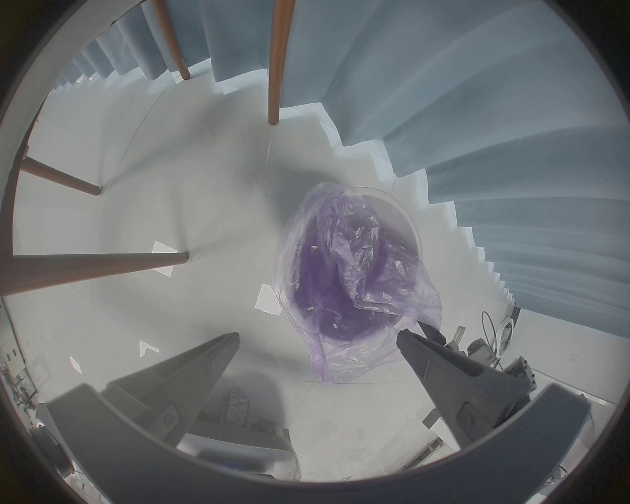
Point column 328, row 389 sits 516 millimeters from the camera.
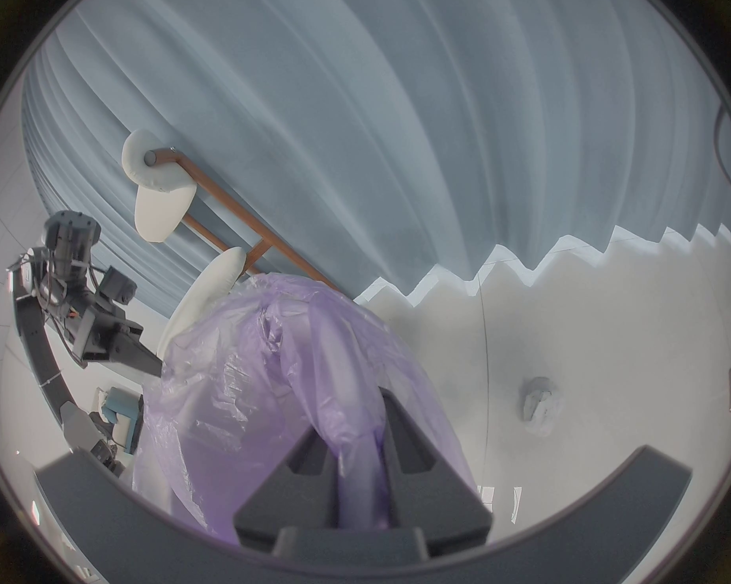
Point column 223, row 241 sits 633 millimeters from the camera.
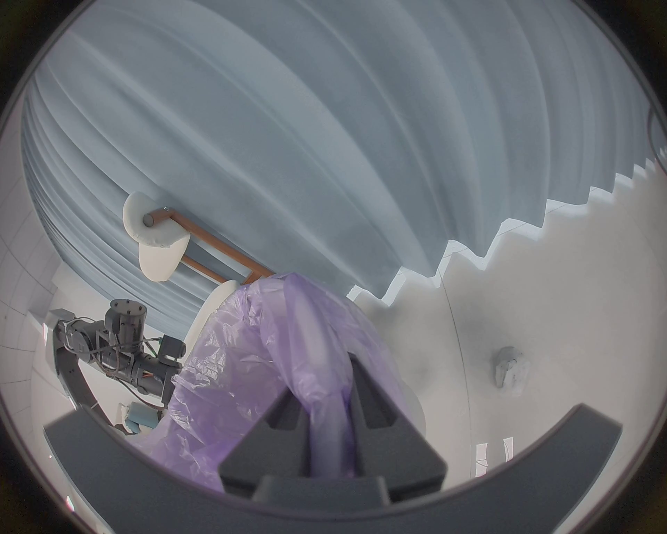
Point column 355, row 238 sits 469 millimeters from the camera.
